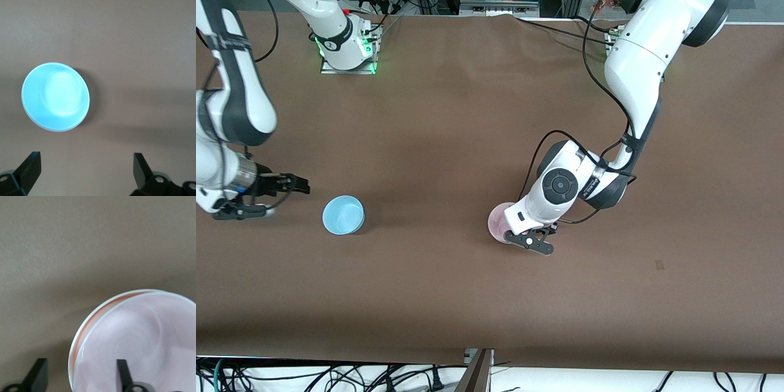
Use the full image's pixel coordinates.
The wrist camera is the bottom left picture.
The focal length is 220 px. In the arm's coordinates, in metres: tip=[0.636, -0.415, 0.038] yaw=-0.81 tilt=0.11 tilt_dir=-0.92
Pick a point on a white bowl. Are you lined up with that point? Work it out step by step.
White bowl: pixel (72, 354)
Going straight down, the gripper lands at: (80, 361)
Offset right in the image: about -0.007 m
Offset up in the image: about 0.003 m
Image right, in the arm's axes = (cos(yaw), sin(yaw)) = (cos(-0.81), sin(-0.81)) = (0.689, -0.724)
Image up, in the arm's axes = (-sin(yaw), cos(yaw)) = (0.724, 0.689)
Move = offset right * image right + offset up * image up = -0.007 * (0.689, -0.724) + 0.003 * (0.724, 0.689) = (-0.003, 0.007) m
New position = tip + move = (0.636, -0.415) + (-0.003, 0.007) = (0.633, -0.408) m
Length of the move = sqrt((-0.003)^2 + 0.007^2) = 0.008 m
Lined up (within 0.02 m)? 0.008 < 0.02, so yes
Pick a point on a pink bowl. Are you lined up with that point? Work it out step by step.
Pink bowl: pixel (160, 341)
Going straight down, the gripper lands at: (80, 361)
Offset right in the image: about 0.079 m
Offset up in the image: about 0.003 m
Image right, in the arm's axes = (cos(yaw), sin(yaw)) = (cos(-0.81), sin(-0.81)) = (0.689, -0.724)
Image up, in the arm's axes = (-sin(yaw), cos(yaw)) = (0.724, 0.689)
Move = offset right * image right + offset up * image up = 0.079 * (0.689, -0.724) + 0.003 * (0.724, 0.689) = (0.057, -0.055) m
New position = tip + move = (0.636, -0.415) + (0.057, -0.055) = (0.693, -0.470) m
Length of the move = sqrt(0.057^2 + (-0.055)^2) = 0.079 m
Lined up (within 0.02 m)? 0.079 >= 0.02, so no
